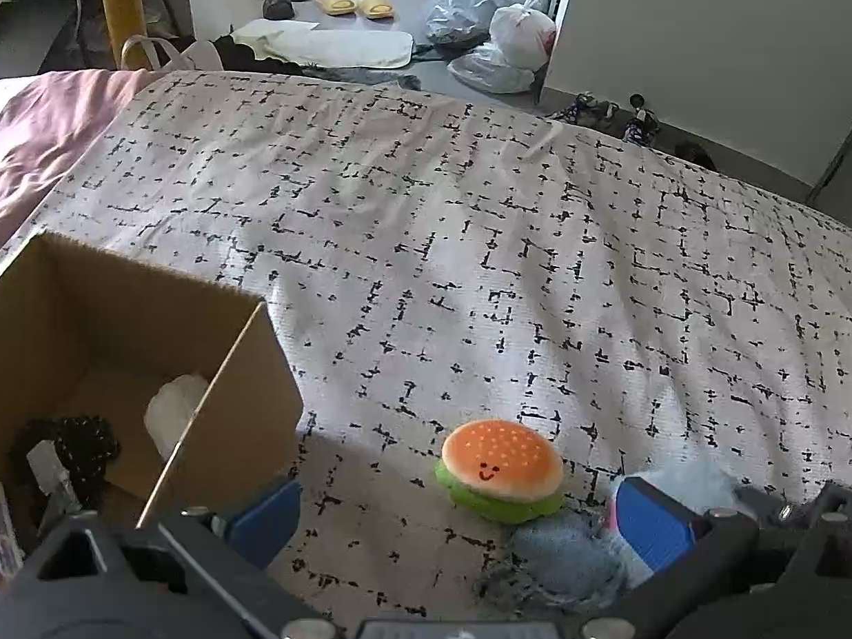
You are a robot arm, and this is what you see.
Swinging the camera left or right: which one points it more away from the cardboard box @ column 77, row 330?

right

I want a half-size crop that includes the part of the cardboard box @ column 77, row 330. Which half do I discard, left or right?

right

